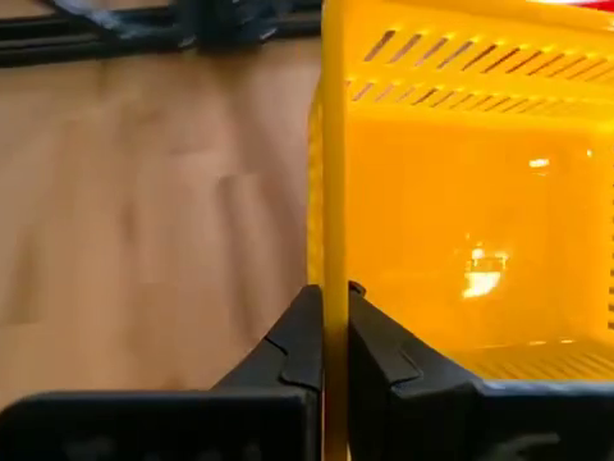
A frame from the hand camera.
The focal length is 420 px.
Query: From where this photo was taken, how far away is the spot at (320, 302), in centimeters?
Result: 9.3
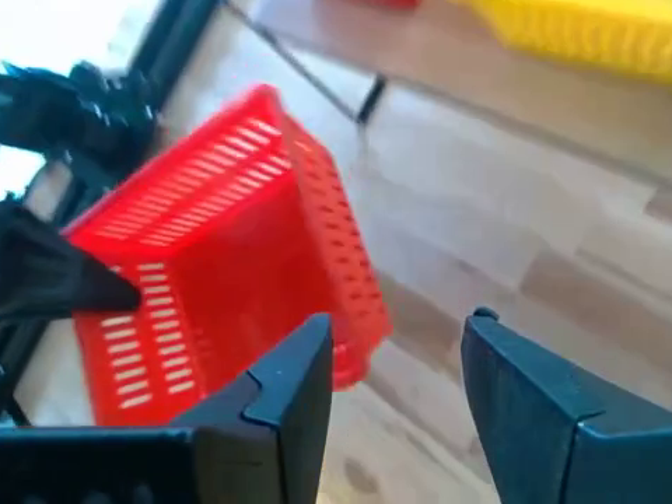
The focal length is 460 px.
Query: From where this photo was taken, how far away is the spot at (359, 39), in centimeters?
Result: 26.9
